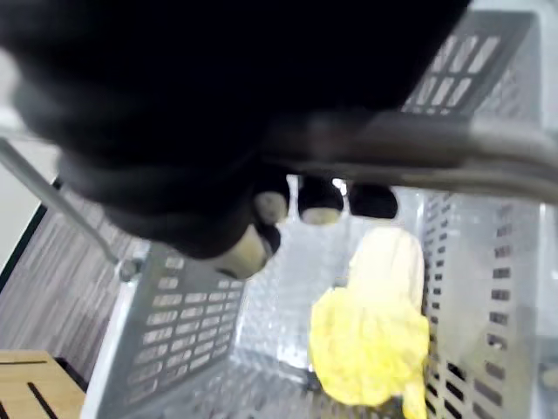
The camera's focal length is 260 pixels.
Does the gap between the lens and the spot at pixel (159, 379) exceed 60 cm?
(A) No
(B) Yes
A
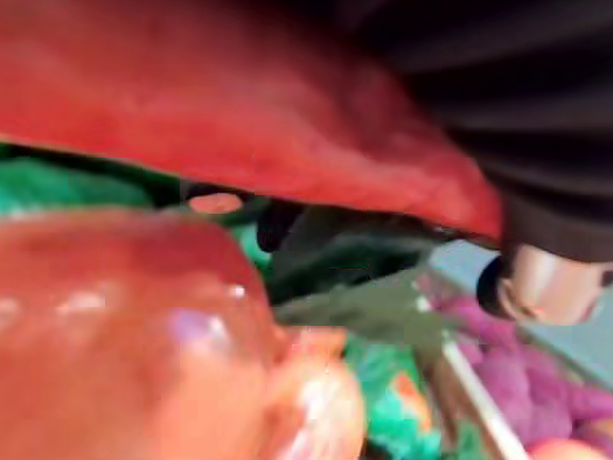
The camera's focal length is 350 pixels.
Does the gap between the lens and the spot at pixel (79, 443) exceed 3.4 cm?
(A) Yes
(B) No
A
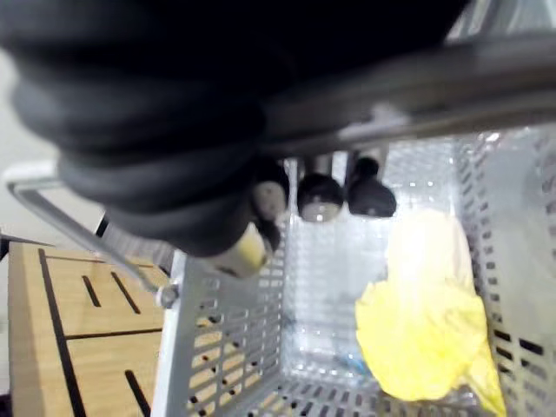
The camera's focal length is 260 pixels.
Does the gap between the lens and the spot at pixel (278, 387) exceed 10 cm?
(A) Yes
(B) No
A
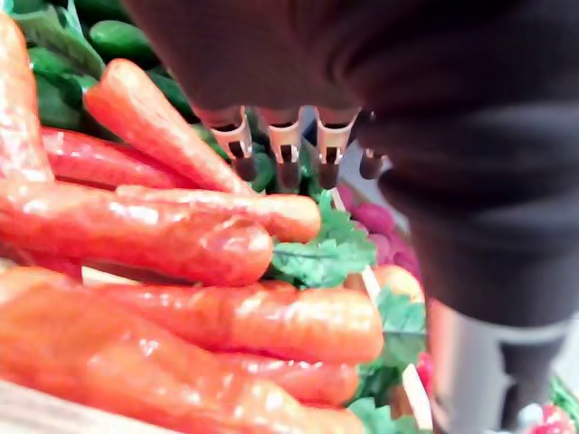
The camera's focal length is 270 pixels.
Does the gap between the lens and the spot at pixel (410, 217) exceed 9.4 cm?
(A) Yes
(B) No
B
